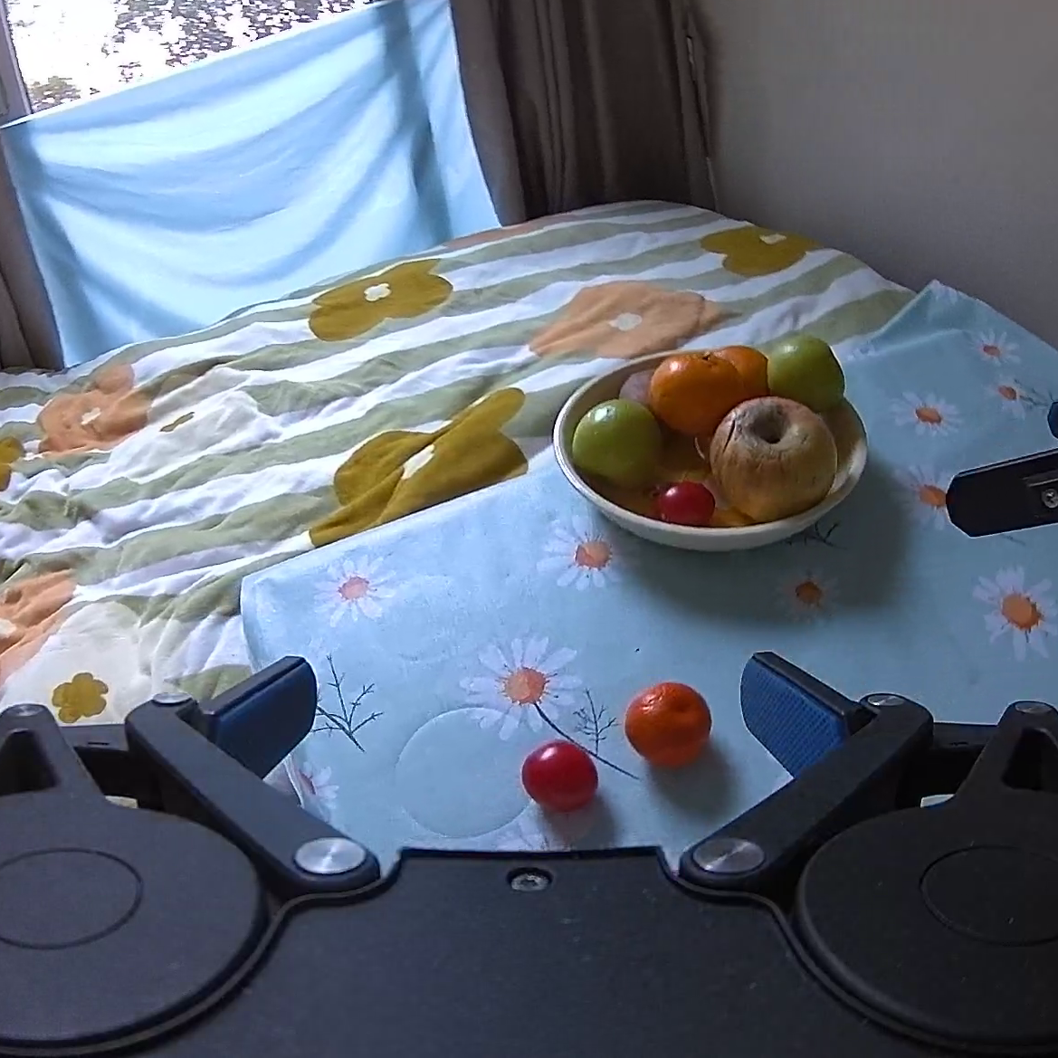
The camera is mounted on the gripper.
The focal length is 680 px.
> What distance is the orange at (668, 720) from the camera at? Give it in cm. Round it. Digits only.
27
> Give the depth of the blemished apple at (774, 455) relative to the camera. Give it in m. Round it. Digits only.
0.34
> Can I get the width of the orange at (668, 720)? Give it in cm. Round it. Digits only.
4
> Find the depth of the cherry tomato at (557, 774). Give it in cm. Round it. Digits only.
26
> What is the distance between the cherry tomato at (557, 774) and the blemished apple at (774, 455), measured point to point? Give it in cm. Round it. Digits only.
19
